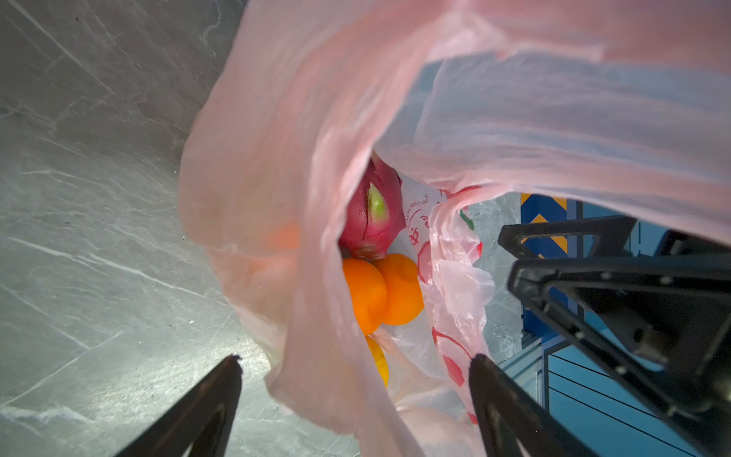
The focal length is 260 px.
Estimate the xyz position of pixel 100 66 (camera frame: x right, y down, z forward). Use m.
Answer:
(-0.194, -0.111, 0.193)

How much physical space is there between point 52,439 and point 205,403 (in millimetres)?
232

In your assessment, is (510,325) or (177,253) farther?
(510,325)

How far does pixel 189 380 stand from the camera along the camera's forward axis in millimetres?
227

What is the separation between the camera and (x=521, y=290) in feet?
0.383

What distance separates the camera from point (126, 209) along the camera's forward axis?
20.3cm

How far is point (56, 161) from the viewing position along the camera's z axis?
0.183 meters

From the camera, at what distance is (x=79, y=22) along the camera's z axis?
18.7cm

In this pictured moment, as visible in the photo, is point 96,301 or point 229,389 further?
point 96,301

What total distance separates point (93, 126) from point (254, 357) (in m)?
0.225

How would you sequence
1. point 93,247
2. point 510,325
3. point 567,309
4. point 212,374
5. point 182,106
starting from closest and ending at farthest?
point 212,374
point 567,309
point 93,247
point 182,106
point 510,325

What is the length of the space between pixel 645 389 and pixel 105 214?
1.067 feet

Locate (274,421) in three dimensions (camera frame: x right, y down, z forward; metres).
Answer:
(-0.085, 0.192, 0.266)

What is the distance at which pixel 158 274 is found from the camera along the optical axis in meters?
0.214

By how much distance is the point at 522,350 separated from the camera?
21.16 inches

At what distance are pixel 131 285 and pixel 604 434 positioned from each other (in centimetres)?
80.0

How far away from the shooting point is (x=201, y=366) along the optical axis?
0.232 m
